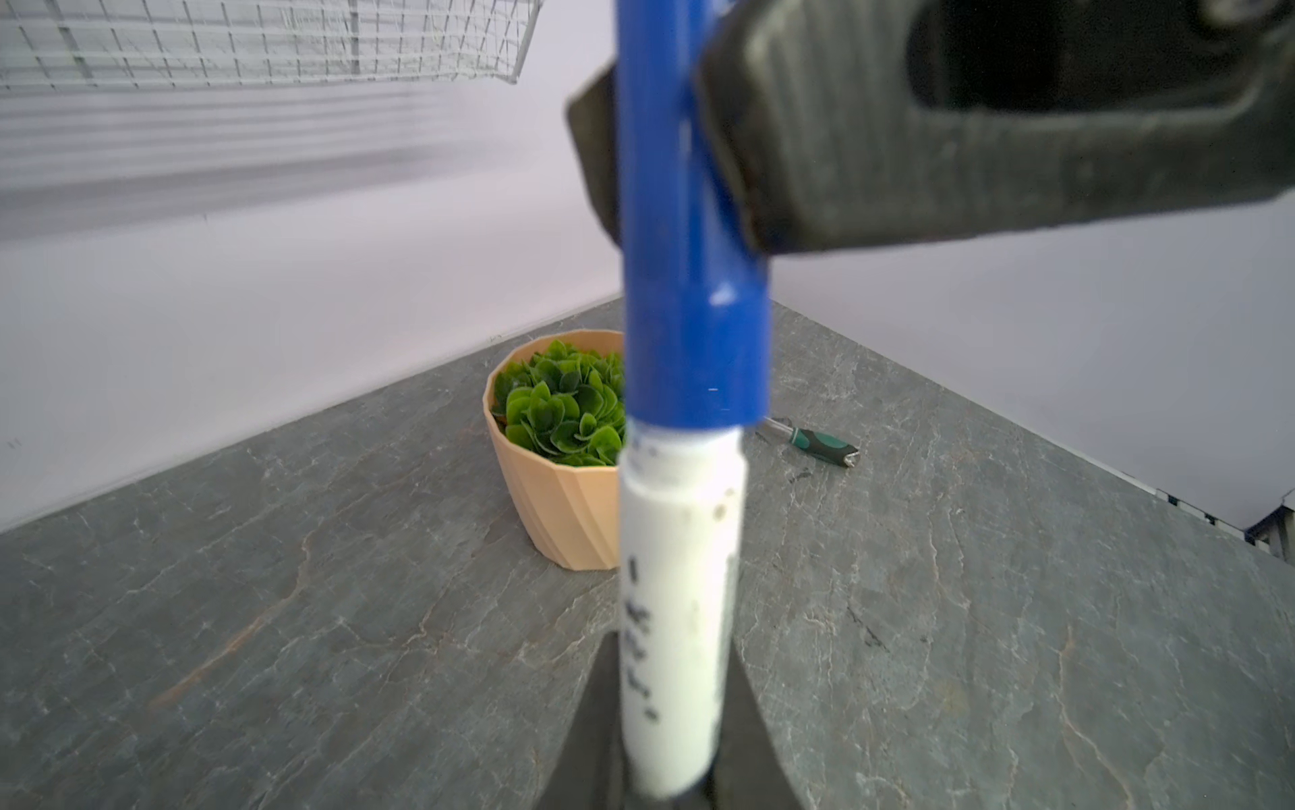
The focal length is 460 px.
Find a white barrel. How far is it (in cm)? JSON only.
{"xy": [658, 667], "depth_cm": 5.2}
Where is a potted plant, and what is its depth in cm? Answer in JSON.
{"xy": [555, 389], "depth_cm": 29.9}
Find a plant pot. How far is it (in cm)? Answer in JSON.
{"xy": [564, 499], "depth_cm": 26.3}
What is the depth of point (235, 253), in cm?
36.3
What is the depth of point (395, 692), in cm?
26.9
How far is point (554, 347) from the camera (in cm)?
32.5
